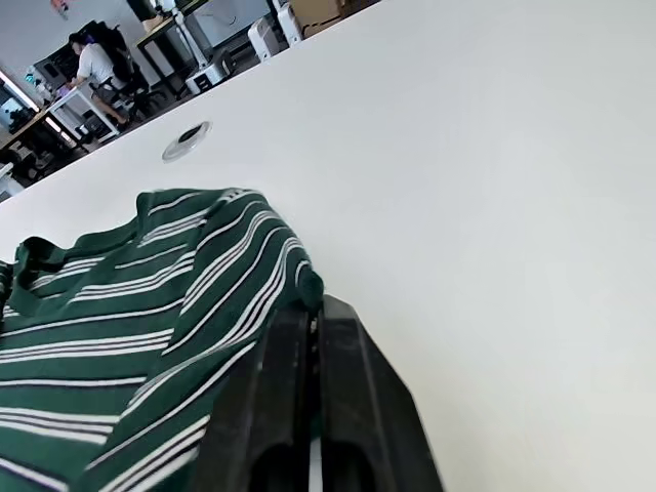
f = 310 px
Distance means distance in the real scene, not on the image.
**Question:** How far would I have to move to get from the spot at [40, 335] to the spot at [190, 395] in a straight line?
**Answer:** 0.163 metres

**Question:** What's the distance from my viewpoint to the spot at [190, 395]?
**Answer:** 0.116 metres

**Question:** What's the distance from my viewpoint to the spot at [93, 278]?
**Answer:** 0.220 metres

**Question:** How far is the spot at [40, 335] from where the picture was taken?
**Answer:** 0.203 metres

**Question:** Judging from the image, how far is the spot at [516, 435] from the spot at [237, 82]?
**Answer:** 0.457 metres

**Question:** Checking: how far is the spot at [206, 119] from my camera right now?
**Answer:** 0.377 metres

**Question:** Based on this photo, what's the distance between the spot at [206, 119] and the spot at [201, 270]?
**Answer:** 0.288 metres

**Question:** What is the depth value of the spot at [237, 82]?
**Answer:** 0.401 metres

